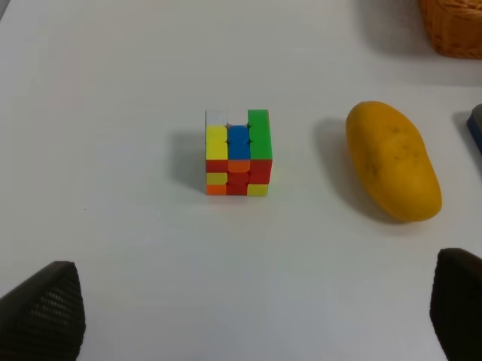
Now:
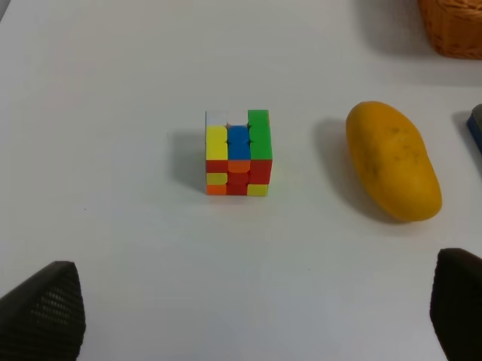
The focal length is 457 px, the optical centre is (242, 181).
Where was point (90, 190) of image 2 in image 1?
[134, 136]
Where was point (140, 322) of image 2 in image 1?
[177, 251]
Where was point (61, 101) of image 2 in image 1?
[109, 54]
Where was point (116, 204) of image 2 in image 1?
[157, 150]
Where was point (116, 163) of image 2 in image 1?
[158, 114]
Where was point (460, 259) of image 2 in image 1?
on the gripper
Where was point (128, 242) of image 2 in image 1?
[167, 184]
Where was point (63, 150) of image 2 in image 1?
[110, 99]
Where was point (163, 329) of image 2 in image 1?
[196, 259]
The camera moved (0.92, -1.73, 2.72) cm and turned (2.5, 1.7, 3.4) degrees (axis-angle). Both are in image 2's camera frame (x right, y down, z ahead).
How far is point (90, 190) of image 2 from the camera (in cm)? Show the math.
Same point in image 1: (134, 136)
Lens distortion: small
Corrected for the turn = (134, 136) rotated by (-2.5, -1.7, -3.4) degrees = (118, 163)
Shift in x = 118 − 90 = 28 px
Pixels from centre = 118 − 242 = -124 px
Depth = (focal length × move right − pixels from centre × move ahead) ÷ shift = (457 × 0.92 − (-124) × 2.72) ÷ 28 = (420.44 − (-337.28)) ÷ 28 = 757.72 ÷ 28 = 27.1 cm
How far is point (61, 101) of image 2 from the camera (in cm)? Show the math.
Same point in image 1: (109, 54)
Lens distortion: small
Corrected for the turn = (109, 54) rotated by (-2.5, -1.7, -3.4) degrees = (89, 83)
Shift in x = 89 − 61 = 28 px
Pixels from centre = 89 − 242 = -153 px
Depth = (focal length × move right − pixels from centre × move ahead) ÷ shift = (457 × 0.92 − (-153) × 2.72) ÷ 28 = (420.44 − (-416.16)) ÷ 28 = 836.6 ÷ 28 = 29.9 cm
